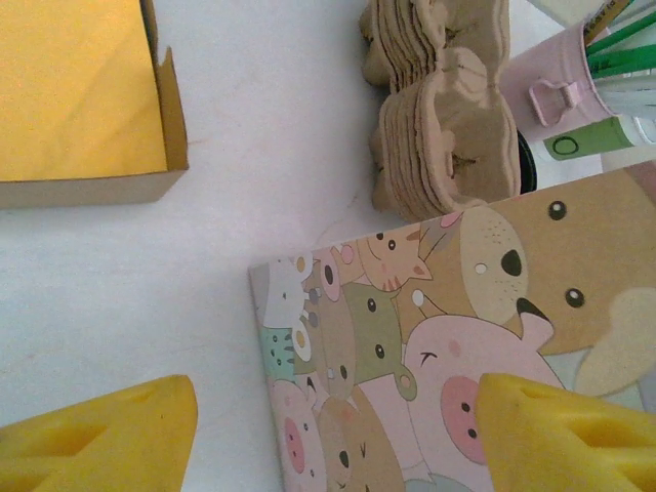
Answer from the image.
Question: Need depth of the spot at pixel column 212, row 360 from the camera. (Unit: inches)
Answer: Close to 9.2 in.

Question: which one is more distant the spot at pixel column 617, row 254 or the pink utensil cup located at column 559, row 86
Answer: The pink utensil cup located at column 559, row 86 is more distant.

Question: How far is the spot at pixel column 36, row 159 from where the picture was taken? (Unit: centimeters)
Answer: Roughly 18.0 cm.

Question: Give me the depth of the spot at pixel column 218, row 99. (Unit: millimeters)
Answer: 258 mm, roughly.

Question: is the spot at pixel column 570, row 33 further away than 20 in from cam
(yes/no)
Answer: No

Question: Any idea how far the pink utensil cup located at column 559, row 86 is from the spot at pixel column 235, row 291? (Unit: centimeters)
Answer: They're about 32.2 cm apart.

